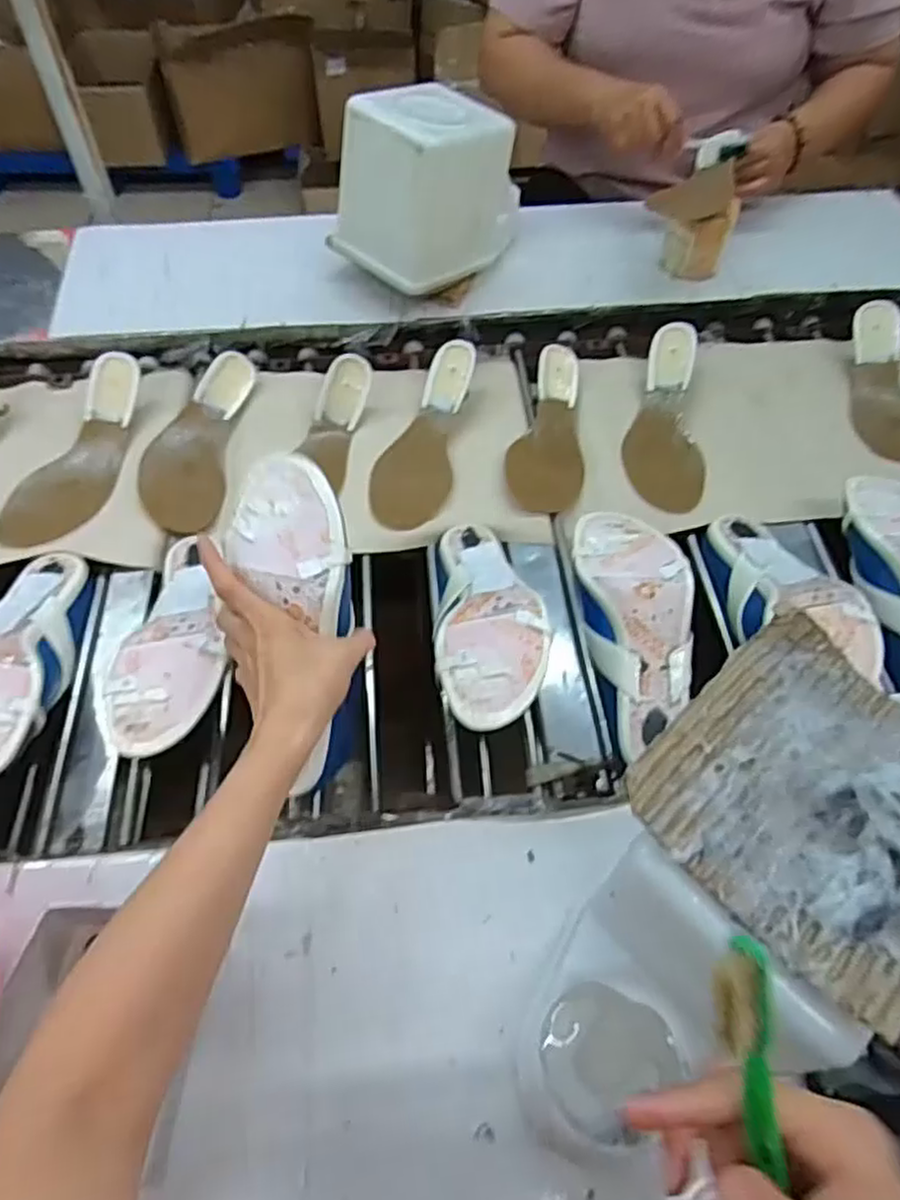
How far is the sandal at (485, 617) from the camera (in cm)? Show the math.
Edge pixels: (483, 528), (483, 734)
Actual size ≈ 17.9 cm
Apparent size = 734 - 528 = 206 px
Focal length ≈ 720 px
Distance = focal length × actual size / apparent size = 720 × 17.9 / 206 = 62.6 cm
